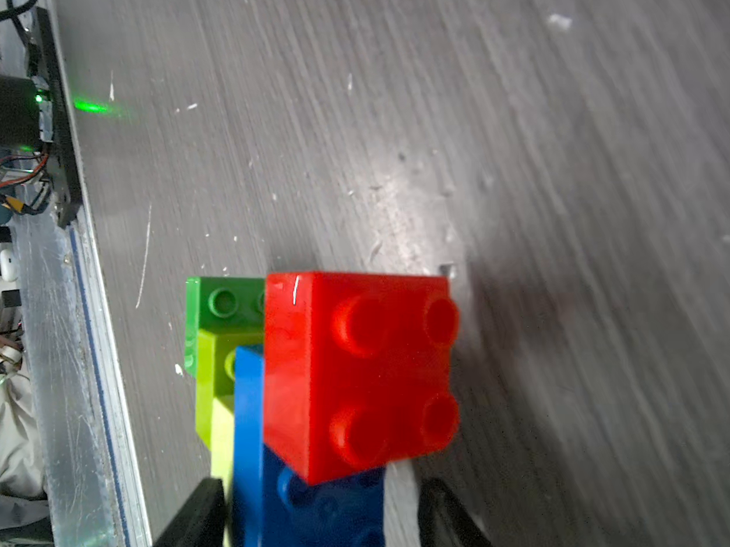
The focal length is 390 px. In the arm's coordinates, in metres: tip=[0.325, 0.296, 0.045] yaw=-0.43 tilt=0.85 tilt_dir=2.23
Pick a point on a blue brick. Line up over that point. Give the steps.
Blue brick: at (310, 540)
Spot straight below the gripper: (336, 496)
Gap right in the picture ≈ 0.009 m (measured parallel to the ground, though from here the point appears left of the landing spot)
Gap up in the picture ≈ 0.003 m
Picture right, in the arm's axes = (cos(yaw), sin(yaw)) = (cos(-0.43), sin(-0.43)) = (0.909, -0.417)
Picture up, in the arm's axes = (-sin(yaw), cos(yaw)) = (0.417, 0.909)
Move = gap right × picture right + gap up × picture up = 0.009 × (0.909, -0.417) + 0.003 × (0.417, 0.909) = (0.009, -0.001) m
Goal = tip + move = (0.325, 0.296) + (0.009, -0.001) = (0.334, 0.295) m
Distance to move = √(0.009² + (-0.001)²) = 0.009 m
Already lined up (within 0.02 m)? 0.009 < 0.02, so yes
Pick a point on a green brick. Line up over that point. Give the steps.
Green brick: at (224, 300)
Spot straight below the gripper: (336, 496)
Gap right in the picture ≈ -0.049 m
Gap up in the picture ≈ 0.038 m
Picture right, in the arm's axes = (cos(yaw), sin(yaw)) = (cos(-0.43), sin(-0.43)) = (0.909, -0.417)
Picture up, in the arm's axes = (-sin(yaw), cos(yaw)) = (0.417, 0.909)
Move = gap right × picture right + gap up × picture up = -0.049 × (0.909, -0.417) + 0.038 × (0.417, 0.909) = (-0.029, 0.055) m
Goal = tip + move = (0.325, 0.296) + (-0.029, 0.055) = (0.296, 0.351) m
Distance to move = √((-0.029)² + 0.055²) = 0.062 m
Already lined up (within 0.02 m)? 0.062 ≥ 0.02, so no
